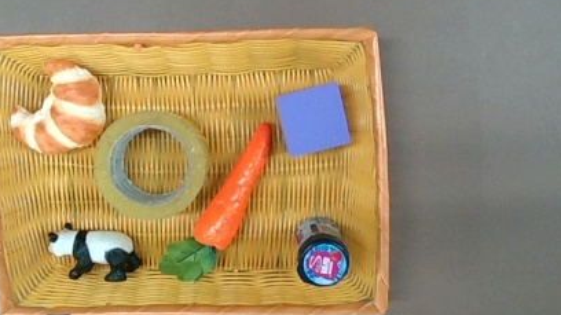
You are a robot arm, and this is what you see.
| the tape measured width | 11.7 cm |
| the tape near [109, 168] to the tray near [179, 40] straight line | 14.7 cm |
